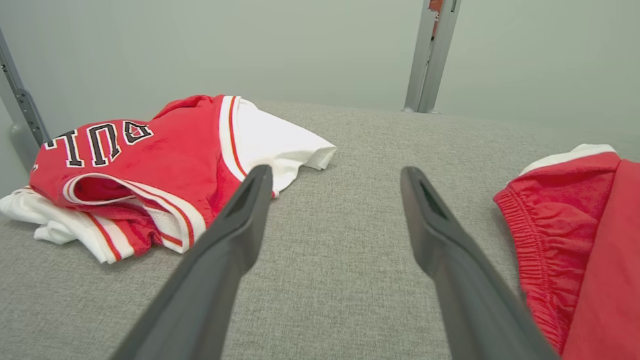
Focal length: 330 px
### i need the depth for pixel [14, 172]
61.9 centimeters

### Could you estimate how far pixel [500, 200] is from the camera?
25.7 centimeters

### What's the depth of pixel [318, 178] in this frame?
30.5 centimeters

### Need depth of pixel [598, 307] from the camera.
17.0 centimeters

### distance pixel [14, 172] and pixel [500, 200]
83.0 centimeters

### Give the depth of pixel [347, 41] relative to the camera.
69.5 centimeters

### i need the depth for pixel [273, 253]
23.8 centimeters

